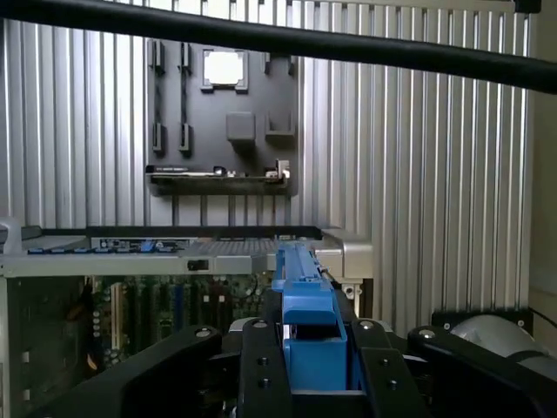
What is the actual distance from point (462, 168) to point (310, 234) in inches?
10.04

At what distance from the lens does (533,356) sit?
42.6cm

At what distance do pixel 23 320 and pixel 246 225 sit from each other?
0.892 feet

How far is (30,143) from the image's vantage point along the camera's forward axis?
1.516 feet

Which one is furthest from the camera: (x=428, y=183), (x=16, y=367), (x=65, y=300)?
(x=428, y=183)

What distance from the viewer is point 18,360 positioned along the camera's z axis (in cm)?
32.5

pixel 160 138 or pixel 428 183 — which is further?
pixel 428 183

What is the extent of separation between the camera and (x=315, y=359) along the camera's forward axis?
0.10 m

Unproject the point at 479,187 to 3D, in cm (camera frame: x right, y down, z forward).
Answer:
(30.6, -3.8, 51.6)

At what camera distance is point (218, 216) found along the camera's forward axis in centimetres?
48.4

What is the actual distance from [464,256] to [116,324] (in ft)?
1.68

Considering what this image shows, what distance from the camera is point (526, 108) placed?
0.52 m

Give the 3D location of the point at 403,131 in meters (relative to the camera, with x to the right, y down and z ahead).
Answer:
(0.184, -0.120, 0.502)

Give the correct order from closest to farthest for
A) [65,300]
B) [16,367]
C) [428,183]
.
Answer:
[16,367] → [65,300] → [428,183]

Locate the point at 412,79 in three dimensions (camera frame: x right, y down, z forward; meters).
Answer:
(0.199, -0.196, 0.502)

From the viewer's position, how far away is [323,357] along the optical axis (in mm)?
102

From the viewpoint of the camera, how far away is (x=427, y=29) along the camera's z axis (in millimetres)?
502

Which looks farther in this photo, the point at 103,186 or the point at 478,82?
the point at 478,82

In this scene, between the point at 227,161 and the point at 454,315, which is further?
the point at 454,315

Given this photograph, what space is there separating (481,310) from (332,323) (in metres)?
0.53

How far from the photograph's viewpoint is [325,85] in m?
0.49

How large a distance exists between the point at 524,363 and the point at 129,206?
1.802 feet

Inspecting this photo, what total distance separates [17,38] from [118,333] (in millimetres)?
419
